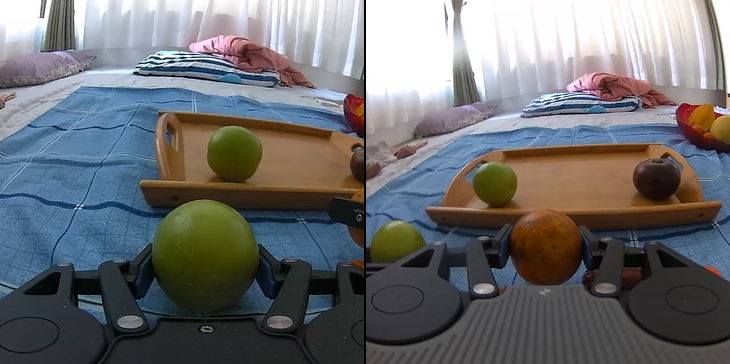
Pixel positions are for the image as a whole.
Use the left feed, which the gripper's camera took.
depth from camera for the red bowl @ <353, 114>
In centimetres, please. Roughly 57.6 cm.
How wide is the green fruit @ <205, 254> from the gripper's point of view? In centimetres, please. Roughly 5.2 cm.
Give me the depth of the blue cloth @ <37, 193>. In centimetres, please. Roughly 22.3 cm.
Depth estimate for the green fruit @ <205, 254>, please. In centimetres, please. Roughly 10.8 cm.
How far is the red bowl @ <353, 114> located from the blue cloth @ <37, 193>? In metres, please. Roughly 0.696 m.
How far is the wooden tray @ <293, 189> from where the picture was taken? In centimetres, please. Roughly 24.1 cm.
